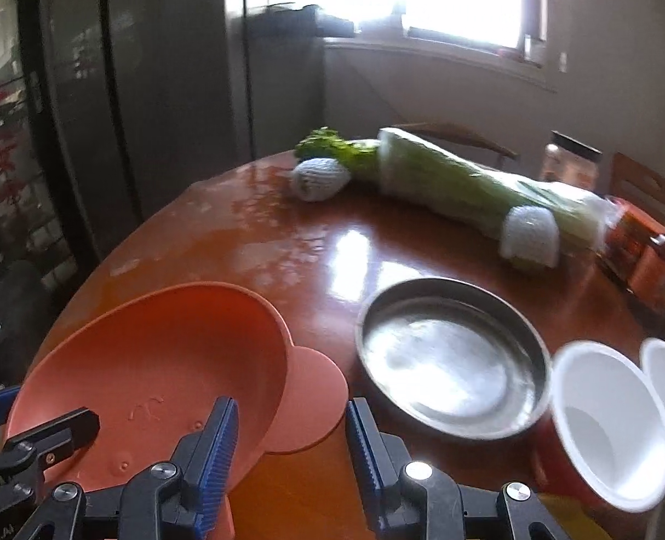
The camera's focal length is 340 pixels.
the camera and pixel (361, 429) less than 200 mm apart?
Yes.
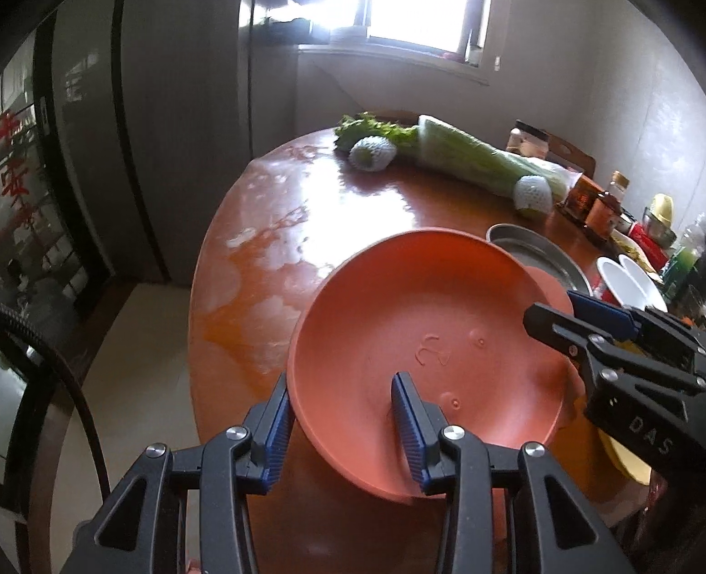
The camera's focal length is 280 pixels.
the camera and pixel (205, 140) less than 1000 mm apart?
Yes.
